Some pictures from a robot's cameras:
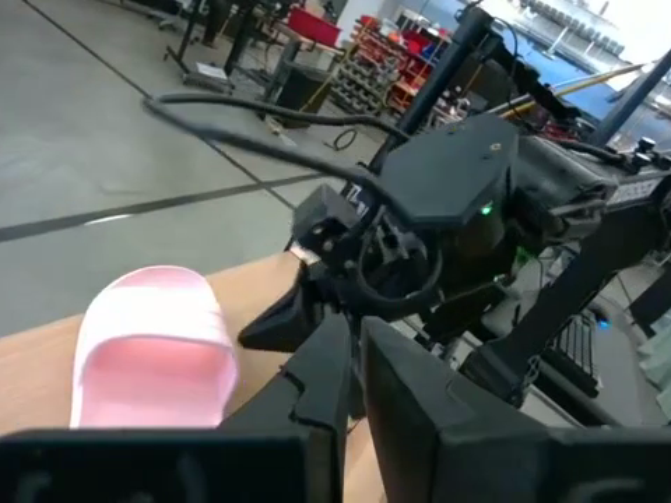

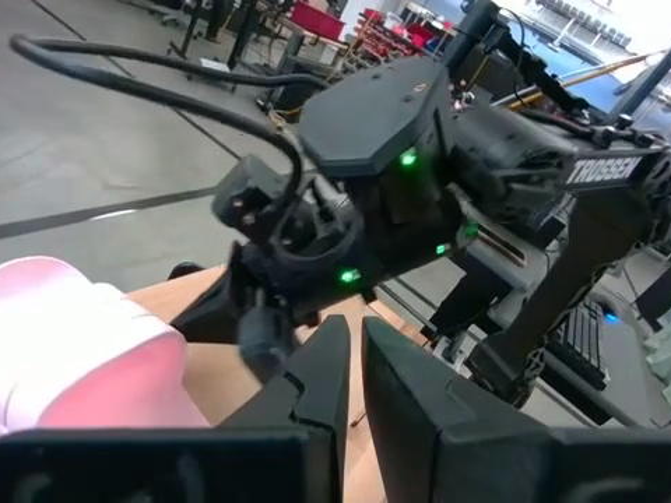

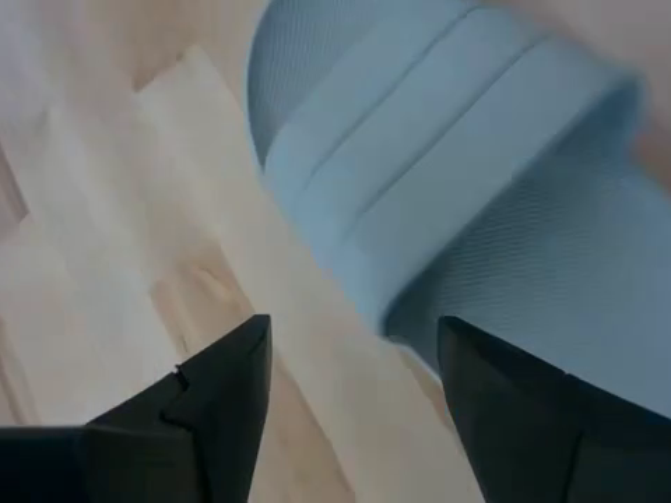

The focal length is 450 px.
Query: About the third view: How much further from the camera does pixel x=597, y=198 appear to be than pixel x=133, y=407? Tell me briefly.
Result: I'd say 10 centimetres.
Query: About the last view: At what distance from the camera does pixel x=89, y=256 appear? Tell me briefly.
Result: Approximately 23 centimetres.
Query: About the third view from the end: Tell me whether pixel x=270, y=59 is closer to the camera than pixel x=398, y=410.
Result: No.
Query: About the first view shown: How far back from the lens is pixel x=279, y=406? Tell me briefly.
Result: 6 centimetres, roughly.
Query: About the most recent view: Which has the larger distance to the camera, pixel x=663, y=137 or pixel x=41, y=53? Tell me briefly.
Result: That would be pixel x=41, y=53.
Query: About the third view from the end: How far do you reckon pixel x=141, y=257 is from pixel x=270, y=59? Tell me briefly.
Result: Around 357 centimetres, point to point.
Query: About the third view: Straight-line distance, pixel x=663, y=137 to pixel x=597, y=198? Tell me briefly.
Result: It's about 5 centimetres.
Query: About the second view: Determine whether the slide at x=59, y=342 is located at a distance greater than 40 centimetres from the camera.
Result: No.
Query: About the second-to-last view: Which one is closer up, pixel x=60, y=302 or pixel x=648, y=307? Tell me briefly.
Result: Going with pixel x=60, y=302.
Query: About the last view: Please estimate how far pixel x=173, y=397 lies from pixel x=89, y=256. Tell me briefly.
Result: About 20 centimetres, straight-line.
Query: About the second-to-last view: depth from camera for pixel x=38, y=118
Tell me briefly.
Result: Roughly 240 centimetres.
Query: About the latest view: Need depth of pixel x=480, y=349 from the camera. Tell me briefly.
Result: Its depth is about 9 centimetres.
